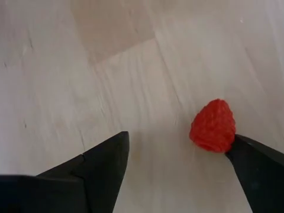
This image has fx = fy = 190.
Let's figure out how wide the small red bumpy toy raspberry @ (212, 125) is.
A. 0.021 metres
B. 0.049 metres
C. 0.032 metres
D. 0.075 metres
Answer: A
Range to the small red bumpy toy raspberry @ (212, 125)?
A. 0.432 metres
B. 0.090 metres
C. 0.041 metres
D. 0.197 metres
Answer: B
